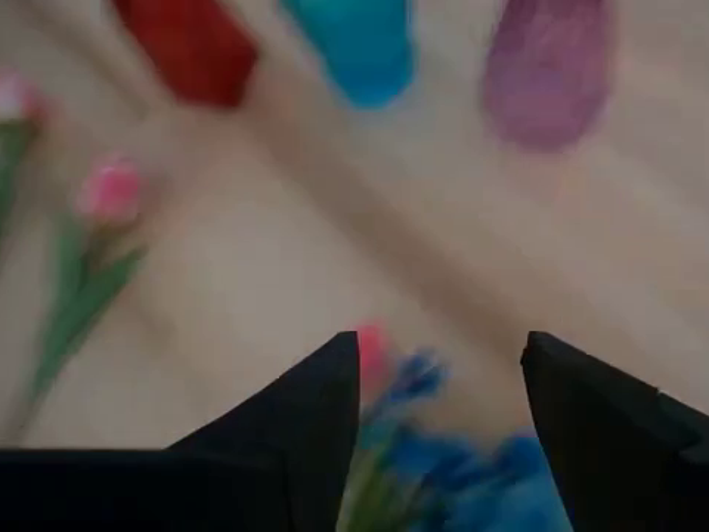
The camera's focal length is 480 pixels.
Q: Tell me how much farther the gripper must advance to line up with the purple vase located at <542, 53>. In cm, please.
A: 14.7 centimeters along the approach axis.
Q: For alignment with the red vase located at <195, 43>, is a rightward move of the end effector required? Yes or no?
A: no
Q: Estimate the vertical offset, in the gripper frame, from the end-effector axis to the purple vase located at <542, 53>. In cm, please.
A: Move the gripper 7.1 centimeters up.
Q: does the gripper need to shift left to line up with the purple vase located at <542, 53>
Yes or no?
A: no
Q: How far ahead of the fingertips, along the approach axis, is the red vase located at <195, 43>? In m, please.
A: Looks like 0.199 meters.
